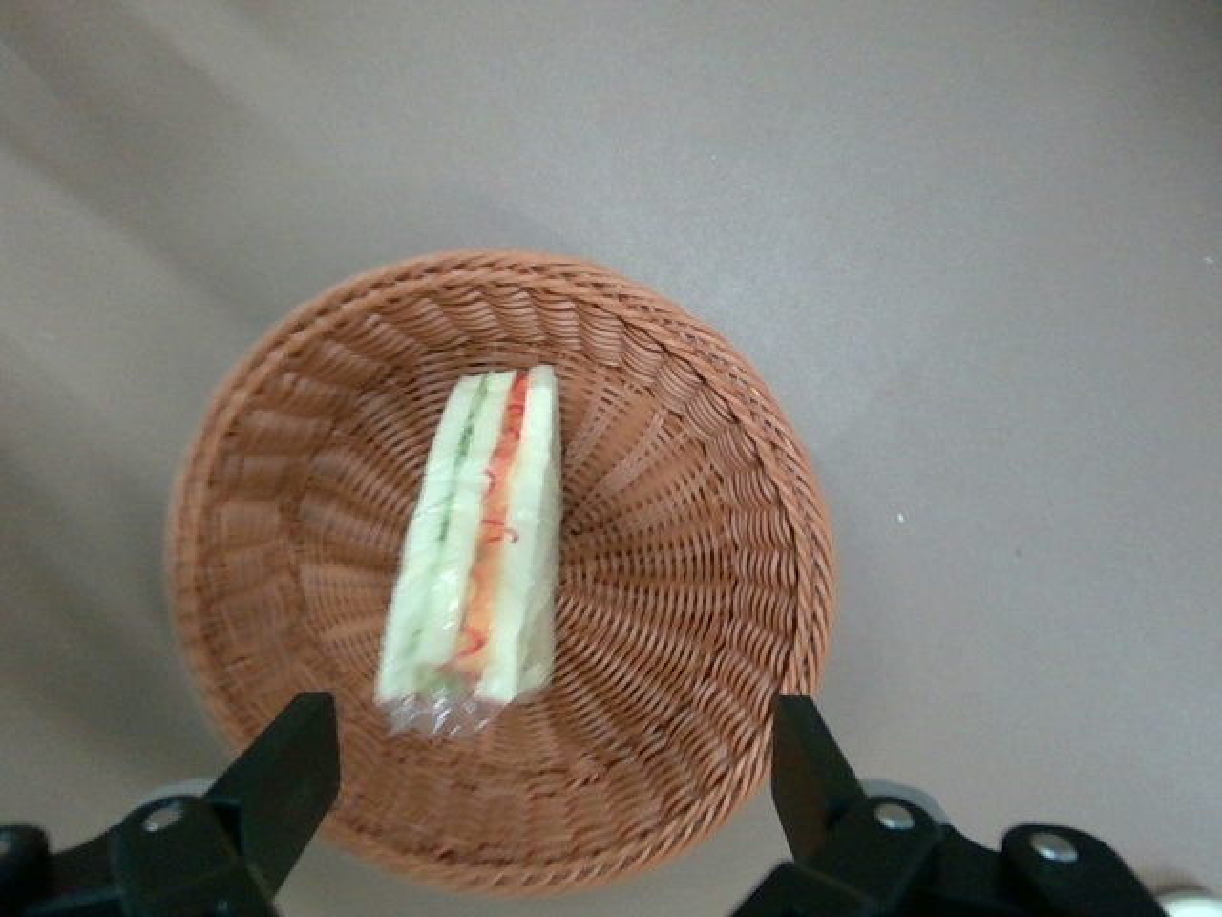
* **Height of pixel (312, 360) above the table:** 4.0 cm.
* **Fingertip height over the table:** 20.7 cm.
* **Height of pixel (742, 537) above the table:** 1.8 cm.
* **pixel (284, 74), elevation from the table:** 0.0 cm.
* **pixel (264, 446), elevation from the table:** 3.2 cm.
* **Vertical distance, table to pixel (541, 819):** 3.2 cm.
